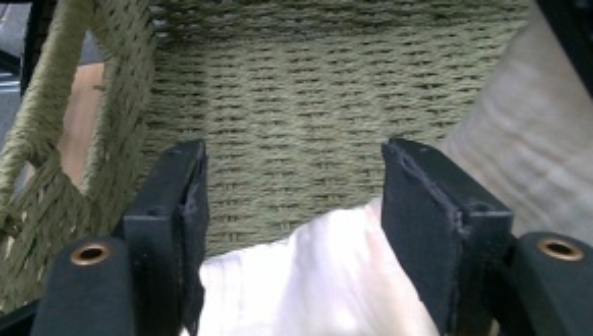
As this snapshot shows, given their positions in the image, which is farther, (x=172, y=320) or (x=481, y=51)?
(x=481, y=51)

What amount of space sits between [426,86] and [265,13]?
0.385 feet

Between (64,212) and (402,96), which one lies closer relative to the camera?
(64,212)

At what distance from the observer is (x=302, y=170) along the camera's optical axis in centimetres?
25.5

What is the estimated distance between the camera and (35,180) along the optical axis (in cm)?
13.2

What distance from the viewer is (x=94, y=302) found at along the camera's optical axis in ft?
0.186

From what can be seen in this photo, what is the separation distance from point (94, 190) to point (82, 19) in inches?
2.83

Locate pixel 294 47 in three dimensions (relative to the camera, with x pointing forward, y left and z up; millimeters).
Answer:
(309, 2, 85)

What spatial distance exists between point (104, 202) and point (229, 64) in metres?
0.147

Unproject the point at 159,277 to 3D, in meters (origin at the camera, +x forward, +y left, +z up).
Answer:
(0.071, 0.022, -0.018)

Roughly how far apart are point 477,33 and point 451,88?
2.40 inches

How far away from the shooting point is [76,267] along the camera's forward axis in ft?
0.206

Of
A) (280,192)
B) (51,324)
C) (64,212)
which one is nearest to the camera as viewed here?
(51,324)

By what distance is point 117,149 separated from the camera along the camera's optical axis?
208mm

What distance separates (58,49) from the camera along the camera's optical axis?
15.2 cm

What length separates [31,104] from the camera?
0.134 metres

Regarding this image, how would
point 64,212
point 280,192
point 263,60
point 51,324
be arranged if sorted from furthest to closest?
point 263,60
point 280,192
point 64,212
point 51,324

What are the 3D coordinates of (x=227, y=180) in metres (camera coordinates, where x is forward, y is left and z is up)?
(0.251, 0.040, -0.007)

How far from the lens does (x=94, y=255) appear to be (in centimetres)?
6.7

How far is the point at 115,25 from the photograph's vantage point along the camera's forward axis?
0.708ft

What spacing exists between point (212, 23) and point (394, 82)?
0.129 metres

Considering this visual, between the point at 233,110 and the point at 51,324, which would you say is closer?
the point at 51,324

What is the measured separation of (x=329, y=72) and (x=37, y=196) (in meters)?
0.207
